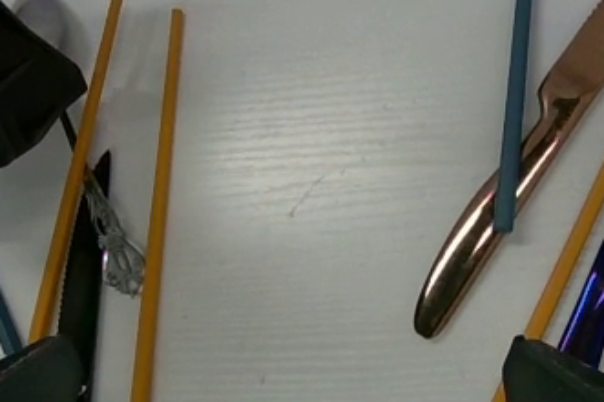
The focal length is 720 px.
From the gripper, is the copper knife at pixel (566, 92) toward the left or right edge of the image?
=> right
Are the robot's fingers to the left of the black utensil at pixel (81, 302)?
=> no
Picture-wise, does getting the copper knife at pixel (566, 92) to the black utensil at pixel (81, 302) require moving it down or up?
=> down
